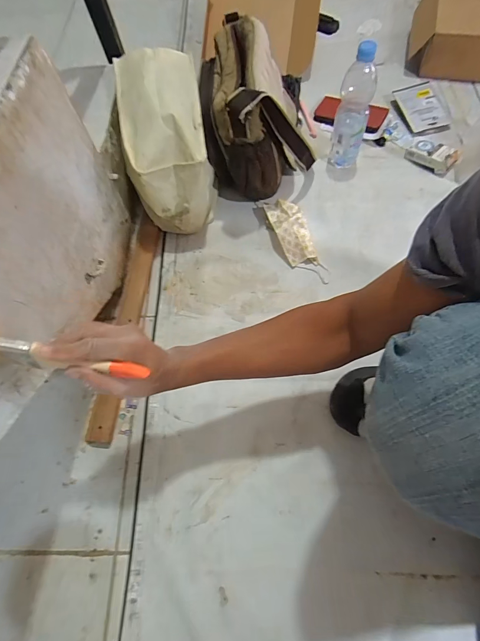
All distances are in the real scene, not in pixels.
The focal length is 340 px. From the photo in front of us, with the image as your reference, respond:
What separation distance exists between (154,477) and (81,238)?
0.409 metres

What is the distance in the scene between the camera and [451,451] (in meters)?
0.167

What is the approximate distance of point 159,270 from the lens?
0.726 meters

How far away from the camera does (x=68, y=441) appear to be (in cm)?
59.7

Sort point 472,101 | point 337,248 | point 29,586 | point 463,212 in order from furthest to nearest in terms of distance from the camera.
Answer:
point 472,101 > point 337,248 > point 29,586 > point 463,212

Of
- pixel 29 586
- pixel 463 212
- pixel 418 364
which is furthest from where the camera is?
pixel 29 586

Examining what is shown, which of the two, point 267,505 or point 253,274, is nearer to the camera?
point 267,505

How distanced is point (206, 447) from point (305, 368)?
255mm

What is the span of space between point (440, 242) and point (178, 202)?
50.1 cm

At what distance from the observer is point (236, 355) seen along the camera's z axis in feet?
1.383

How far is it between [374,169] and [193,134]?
434 mm

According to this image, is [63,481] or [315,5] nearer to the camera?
[63,481]

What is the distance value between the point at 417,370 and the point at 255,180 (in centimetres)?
59.3

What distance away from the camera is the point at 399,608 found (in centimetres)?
46.1

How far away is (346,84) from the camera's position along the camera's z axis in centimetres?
66.8

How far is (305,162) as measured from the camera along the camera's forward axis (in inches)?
27.97

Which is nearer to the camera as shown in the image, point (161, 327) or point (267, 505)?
point (267, 505)

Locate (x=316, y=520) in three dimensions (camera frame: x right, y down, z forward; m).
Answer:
(0.117, 0.307, 0.518)

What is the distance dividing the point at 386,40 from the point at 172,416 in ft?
3.705

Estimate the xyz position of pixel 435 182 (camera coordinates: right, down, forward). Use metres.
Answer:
(0.435, -0.308, 0.751)

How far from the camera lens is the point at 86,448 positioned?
590mm

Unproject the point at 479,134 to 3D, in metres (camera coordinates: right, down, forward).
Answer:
(0.472, -0.366, 0.663)

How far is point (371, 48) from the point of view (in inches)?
22.75
